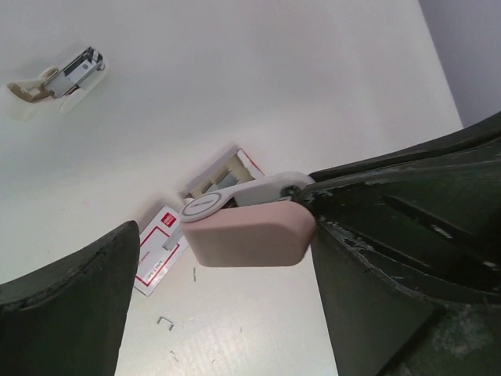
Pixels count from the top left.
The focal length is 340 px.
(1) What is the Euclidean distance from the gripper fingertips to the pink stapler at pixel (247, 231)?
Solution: Around 1.8 centimetres to the pink stapler at pixel (247, 231).
